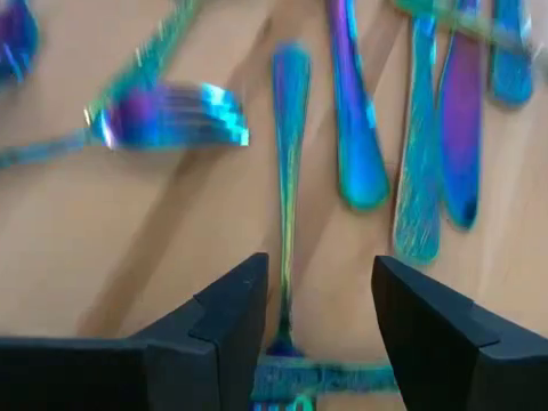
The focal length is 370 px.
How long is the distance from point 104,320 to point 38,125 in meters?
0.080

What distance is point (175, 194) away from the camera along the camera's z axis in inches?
5.55

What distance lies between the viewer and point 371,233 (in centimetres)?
14.0

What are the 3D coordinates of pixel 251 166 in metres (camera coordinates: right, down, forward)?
(-0.009, -0.015, 0.146)

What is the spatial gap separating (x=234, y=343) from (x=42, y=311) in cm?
9.4

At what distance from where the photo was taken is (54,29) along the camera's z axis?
15.8 centimetres

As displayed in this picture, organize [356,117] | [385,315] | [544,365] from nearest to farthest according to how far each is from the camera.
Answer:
[544,365] → [385,315] → [356,117]

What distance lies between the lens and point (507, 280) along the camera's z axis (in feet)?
0.452

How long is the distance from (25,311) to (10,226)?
3.1 centimetres

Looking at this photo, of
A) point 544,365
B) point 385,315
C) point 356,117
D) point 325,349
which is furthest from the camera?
point 356,117

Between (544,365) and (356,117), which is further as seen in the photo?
(356,117)

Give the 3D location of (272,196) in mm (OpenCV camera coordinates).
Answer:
(-1, -3, 143)

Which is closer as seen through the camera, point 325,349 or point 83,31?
point 325,349

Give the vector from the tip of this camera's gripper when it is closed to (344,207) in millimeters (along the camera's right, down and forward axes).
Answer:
(13, -19, 34)

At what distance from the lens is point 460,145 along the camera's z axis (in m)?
0.151

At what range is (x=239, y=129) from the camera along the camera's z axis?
147mm

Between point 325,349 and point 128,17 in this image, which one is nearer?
point 325,349

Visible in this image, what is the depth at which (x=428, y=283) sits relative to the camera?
0.082m

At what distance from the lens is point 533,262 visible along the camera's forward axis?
0.140 meters

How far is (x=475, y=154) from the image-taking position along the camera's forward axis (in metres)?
0.150

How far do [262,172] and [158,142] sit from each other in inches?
1.60

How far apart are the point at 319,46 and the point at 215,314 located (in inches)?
5.29

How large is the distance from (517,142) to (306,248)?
104 millimetres

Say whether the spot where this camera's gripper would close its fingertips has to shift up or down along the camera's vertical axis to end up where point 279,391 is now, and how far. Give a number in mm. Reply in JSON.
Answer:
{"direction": "down", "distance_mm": 42}

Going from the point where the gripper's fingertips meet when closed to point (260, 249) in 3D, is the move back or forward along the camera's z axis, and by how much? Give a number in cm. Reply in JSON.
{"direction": "forward", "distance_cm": 2.8}

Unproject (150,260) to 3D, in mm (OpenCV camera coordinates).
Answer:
(-44, 20, 134)

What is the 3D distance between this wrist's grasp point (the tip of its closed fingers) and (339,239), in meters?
0.033
